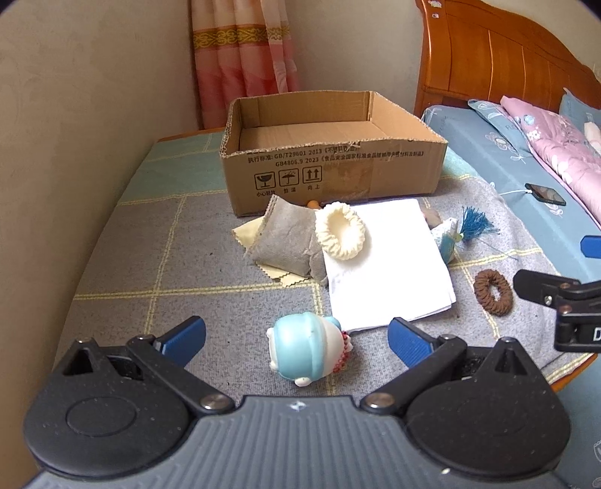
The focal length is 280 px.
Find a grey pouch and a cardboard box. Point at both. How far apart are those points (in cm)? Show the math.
Grey pouch: pixel (284, 243), depth ≈ 23.8 cm
Cardboard box: pixel (301, 146), depth ≈ 24.9 cm
Offset across the image ≈ 9.2 cm
Depth offset = 24.9 − 23.8 = 1.1 cm
Straight-line distance = √(offset across the image² + depth offset²) = √(9.2² + 1.1²) = 9.3 cm
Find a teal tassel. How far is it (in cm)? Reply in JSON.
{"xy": [476, 225], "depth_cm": 28.2}
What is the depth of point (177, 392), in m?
0.061
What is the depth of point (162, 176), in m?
0.374
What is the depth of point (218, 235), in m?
0.283
